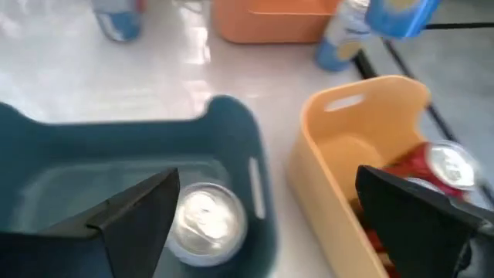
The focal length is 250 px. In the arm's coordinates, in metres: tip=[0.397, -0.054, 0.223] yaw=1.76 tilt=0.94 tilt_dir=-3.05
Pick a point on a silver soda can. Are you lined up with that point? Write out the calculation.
Silver soda can: at (208, 232)
Where the gripper would land if lowered straight down: (241, 233)
Offset right in the image ≈ -0.025 m
Offset up in the image ≈ -0.002 m
Image right, in the arm's axes = (cos(yaw), sin(yaw)) = (cos(1.76), sin(1.76)) = (-0.188, 0.982)
Image up, in the arm's axes = (-sin(yaw), cos(yaw)) = (-0.982, -0.188)
Move = offset right × image right + offset up × image up = -0.025 × (-0.188, 0.982) + (-0.002) × (-0.982, -0.188) = (0.007, -0.024) m
Target = tip + move = (0.397, -0.054) + (0.007, -0.024) = (0.404, -0.078) m
Length of the move = √(0.007² + (-0.024)²) = 0.025 m
Lined up (within 0.02 m)? 0.025 ≥ 0.02, so no
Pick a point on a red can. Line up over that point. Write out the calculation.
Red can: at (438, 162)
Where the gripper would land if lowered straight down: (241, 233)
Offset right in the image ≈ 0.197 m
Offset up in the image ≈ 0.071 m
Image right, in the arm's axes = (cos(yaw), sin(yaw)) = (cos(1.76), sin(1.76)) = (-0.188, 0.982)
Image up, in the arm's axes = (-sin(yaw), cos(yaw)) = (-0.982, -0.188)
Move = offset right × image right + offset up × image up = 0.197 × (-0.188, 0.982) + 0.071 × (-0.982, -0.188) = (-0.107, 0.180) m
Target = tip + move = (0.397, -0.054) + (-0.107, 0.180) = (0.290, 0.126) m
Length of the move = √((-0.107)² + 0.180²) = 0.209 m
Already lined up (within 0.02 m)? 0.209 ≥ 0.02, so no
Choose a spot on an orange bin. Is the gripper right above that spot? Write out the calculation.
Orange bin: at (360, 115)
Where the gripper would land if lowered straight down: (241, 233)
Offset right in the image ≈ 0.172 m
Offset up in the image ≈ 0.173 m
Image right, in the arm's axes = (cos(yaw), sin(yaw)) = (cos(1.76), sin(1.76)) = (-0.188, 0.982)
Image up, in the arm's axes = (-sin(yaw), cos(yaw)) = (-0.982, -0.188)
Move = offset right × image right + offset up × image up = 0.172 × (-0.188, 0.982) + 0.173 × (-0.982, -0.188) = (-0.202, 0.136) m
Target = tip + move = (0.397, -0.054) + (-0.202, 0.136) = (0.195, 0.082) m
Length of the move = √((-0.202)² + 0.136²) = 0.244 m
Lined up (within 0.02 m)? 0.244 ≥ 0.02, so no
